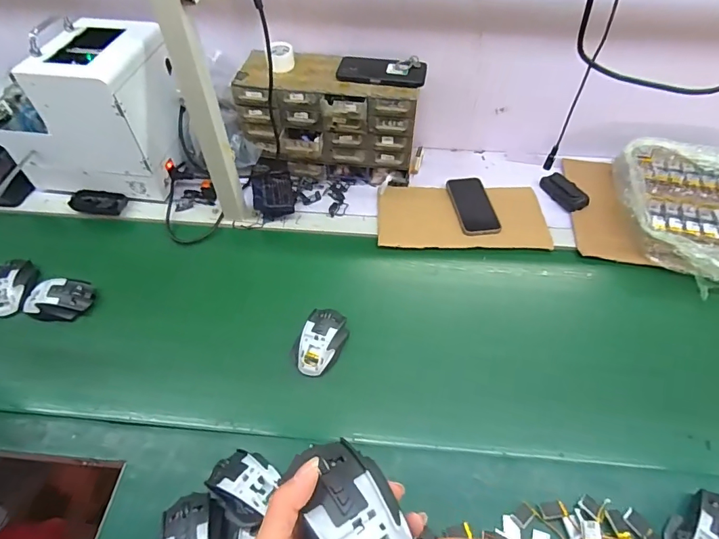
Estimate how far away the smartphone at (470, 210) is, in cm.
88.2
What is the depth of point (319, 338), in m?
0.67
